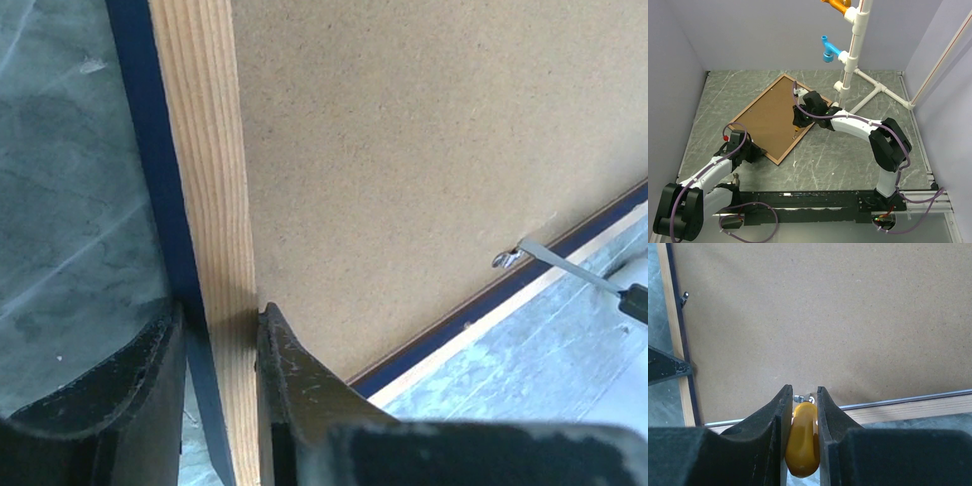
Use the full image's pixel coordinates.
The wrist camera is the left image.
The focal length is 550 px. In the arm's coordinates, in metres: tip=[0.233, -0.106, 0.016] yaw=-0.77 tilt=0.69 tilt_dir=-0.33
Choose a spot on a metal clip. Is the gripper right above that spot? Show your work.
Metal clip: at (508, 257)
Where the gripper would land: (224, 311)
Error right in the image: about 0.149 m
Error up in the image: about -0.041 m, after correcting for the viewing angle (in raw pixels, the point is above the landing spot)
Image right, in the arm's axes = (cos(yaw), sin(yaw)) = (cos(-0.77), sin(-0.77)) = (0.718, -0.696)
Image up, in the arm's axes = (-sin(yaw), cos(yaw)) = (0.696, 0.718)
Move = error right * image right + error up * image up = 0.149 * (0.718, -0.696) + (-0.041) * (0.696, 0.718) = (0.078, -0.133) m
Target = tip + move = (0.233, -0.106) + (0.078, -0.133) = (0.311, -0.239) m
Distance to move = sqrt(0.078^2 + (-0.133)^2) = 0.154 m
Lined up (within 0.02 m)? 0.154 >= 0.02, so no
